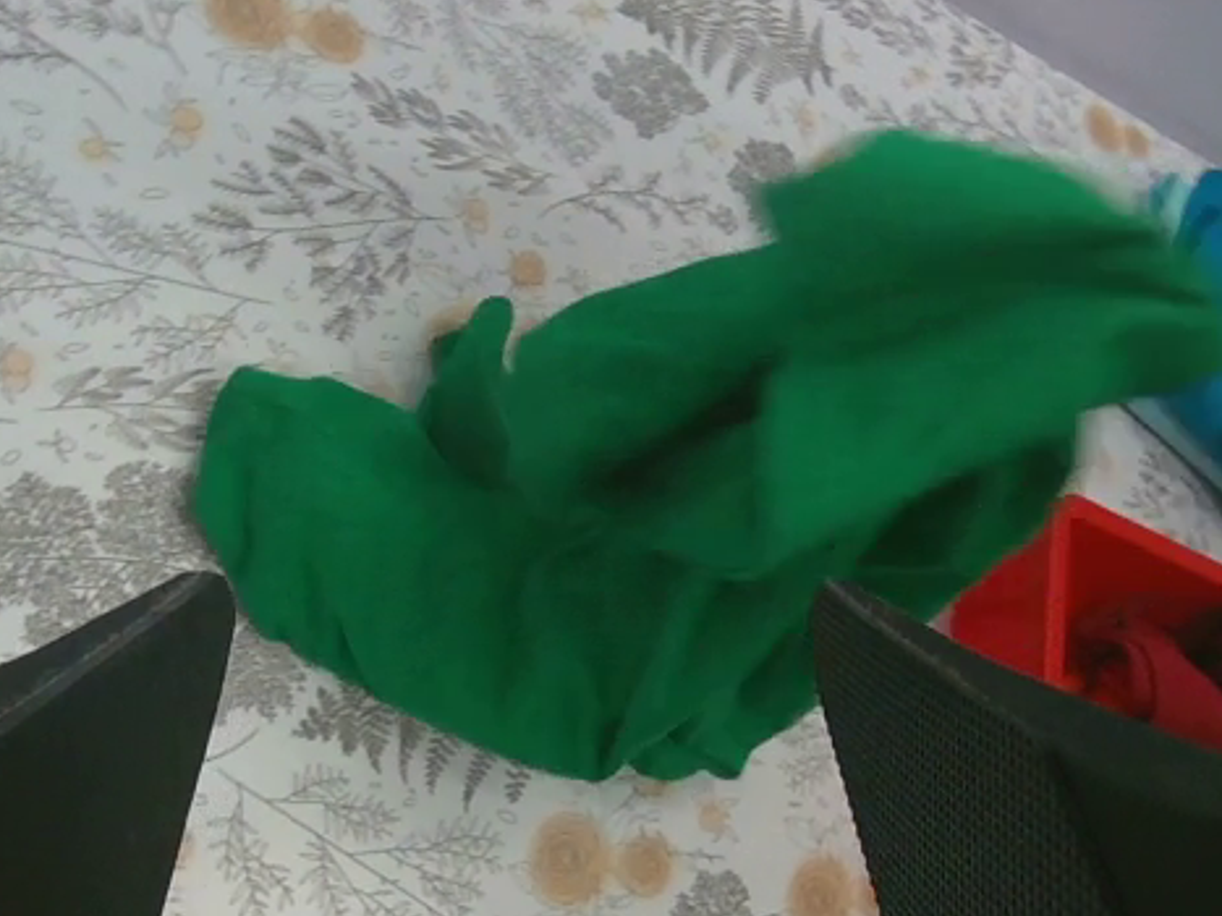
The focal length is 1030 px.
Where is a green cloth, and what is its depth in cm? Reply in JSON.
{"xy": [569, 563], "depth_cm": 42.9}
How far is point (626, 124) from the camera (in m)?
0.554
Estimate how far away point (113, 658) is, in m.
0.110
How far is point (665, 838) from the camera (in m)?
0.479
